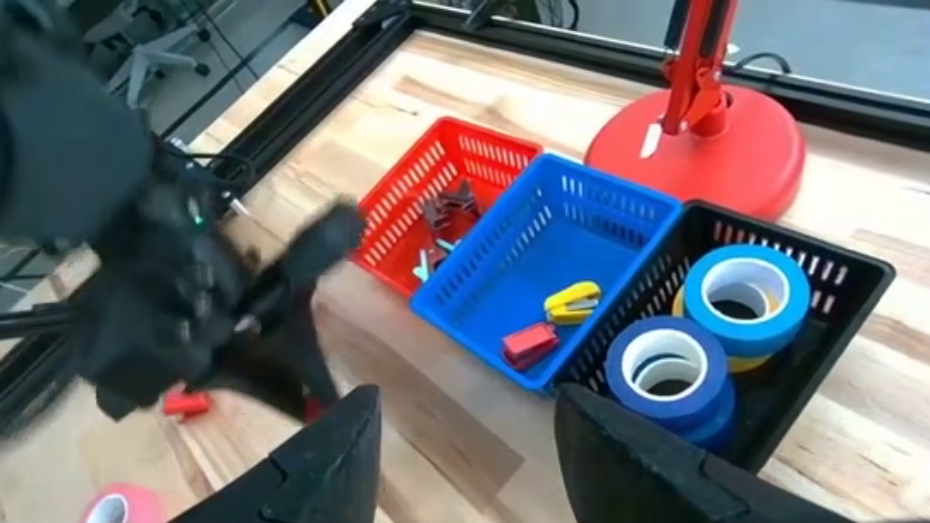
Horizontally in the image, the pink roll at [124, 508] is, relative to the black slotted bin at [850, 276], to the left.
If the robot picked up the tape at [740, 269], it would carry it to the pink roll at [124, 508] by moving it to the left in the frame.
Sliding the tape at [740, 269] over to the pink roll at [124, 508] would move it in the image in this vertical direction: down.
Pushing the black slotted bin at [850, 276] to the pink roll at [124, 508] moves it, in depth from the camera, farther
